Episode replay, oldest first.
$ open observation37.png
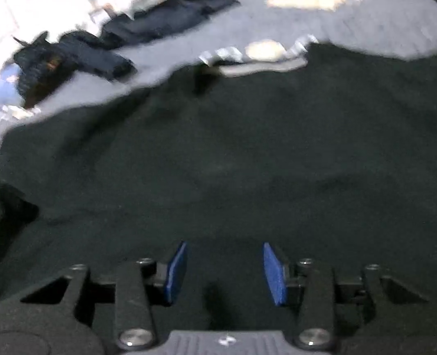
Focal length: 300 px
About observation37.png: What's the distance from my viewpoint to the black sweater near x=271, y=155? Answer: 25.6 centimeters
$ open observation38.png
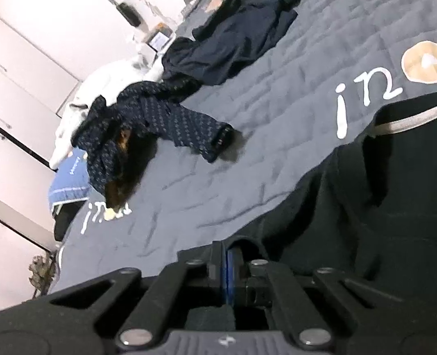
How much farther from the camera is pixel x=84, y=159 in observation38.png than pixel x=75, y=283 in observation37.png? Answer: 81.7 centimeters
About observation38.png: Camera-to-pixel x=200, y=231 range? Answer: 33.6 centimeters
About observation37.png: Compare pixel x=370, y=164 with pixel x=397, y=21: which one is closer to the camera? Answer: pixel x=370, y=164
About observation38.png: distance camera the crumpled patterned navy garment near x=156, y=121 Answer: 52.7 centimeters
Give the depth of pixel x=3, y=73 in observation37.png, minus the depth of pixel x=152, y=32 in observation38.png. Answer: -80.4 centimeters
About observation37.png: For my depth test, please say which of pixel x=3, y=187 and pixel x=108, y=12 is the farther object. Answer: pixel x=108, y=12
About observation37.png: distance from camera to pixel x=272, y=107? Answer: 31.1 centimeters
